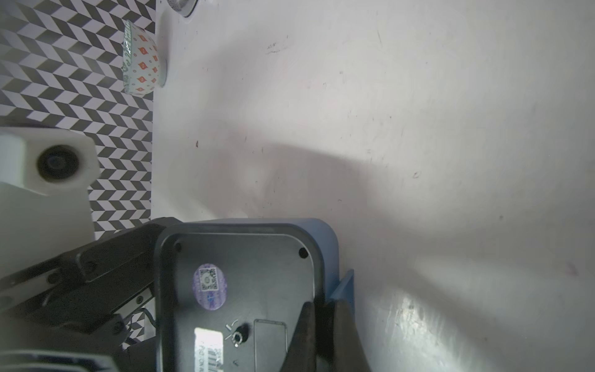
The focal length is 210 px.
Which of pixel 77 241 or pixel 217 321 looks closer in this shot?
pixel 217 321

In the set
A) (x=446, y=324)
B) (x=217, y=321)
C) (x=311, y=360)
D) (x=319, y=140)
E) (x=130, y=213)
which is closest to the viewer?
(x=311, y=360)

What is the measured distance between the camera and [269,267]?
0.102 m

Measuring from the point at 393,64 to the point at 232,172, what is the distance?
0.167 meters

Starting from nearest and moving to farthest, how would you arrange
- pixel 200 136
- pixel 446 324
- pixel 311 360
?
1. pixel 311 360
2. pixel 446 324
3. pixel 200 136

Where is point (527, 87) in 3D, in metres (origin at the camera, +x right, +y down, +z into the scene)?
(0.082, -0.036, 0.076)

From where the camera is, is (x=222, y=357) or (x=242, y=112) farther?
(x=242, y=112)

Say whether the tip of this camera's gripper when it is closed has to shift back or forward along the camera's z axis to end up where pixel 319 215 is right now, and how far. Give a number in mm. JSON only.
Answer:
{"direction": "forward", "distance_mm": 43}

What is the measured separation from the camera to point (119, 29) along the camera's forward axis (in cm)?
46.0

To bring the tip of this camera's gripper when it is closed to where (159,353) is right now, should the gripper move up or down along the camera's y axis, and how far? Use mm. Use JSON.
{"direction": "down", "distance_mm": 36}

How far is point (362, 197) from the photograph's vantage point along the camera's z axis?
0.388ft

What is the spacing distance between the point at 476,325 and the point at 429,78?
102 mm

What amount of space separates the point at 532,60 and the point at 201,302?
17.8 centimetres

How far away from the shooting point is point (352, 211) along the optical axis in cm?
12.2

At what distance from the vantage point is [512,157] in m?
0.078

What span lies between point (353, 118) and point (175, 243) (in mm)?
123

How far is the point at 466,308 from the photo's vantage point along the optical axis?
0.087 meters

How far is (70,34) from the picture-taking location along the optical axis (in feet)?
1.363

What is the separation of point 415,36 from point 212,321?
0.569 feet

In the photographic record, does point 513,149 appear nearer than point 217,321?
Yes

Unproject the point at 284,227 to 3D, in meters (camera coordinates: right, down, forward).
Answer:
(-0.008, 0.015, 0.091)

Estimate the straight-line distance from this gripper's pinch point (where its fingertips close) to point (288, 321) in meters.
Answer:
0.012

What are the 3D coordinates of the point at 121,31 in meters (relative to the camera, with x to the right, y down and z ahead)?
(-0.405, -0.332, 0.463)

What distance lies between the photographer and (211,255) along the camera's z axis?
0.112 meters

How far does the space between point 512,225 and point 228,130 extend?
0.230 meters

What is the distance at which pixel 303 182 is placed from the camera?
0.148 m

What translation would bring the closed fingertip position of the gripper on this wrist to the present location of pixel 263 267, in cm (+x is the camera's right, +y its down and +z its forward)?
(-2.0, -1.5, 0.8)
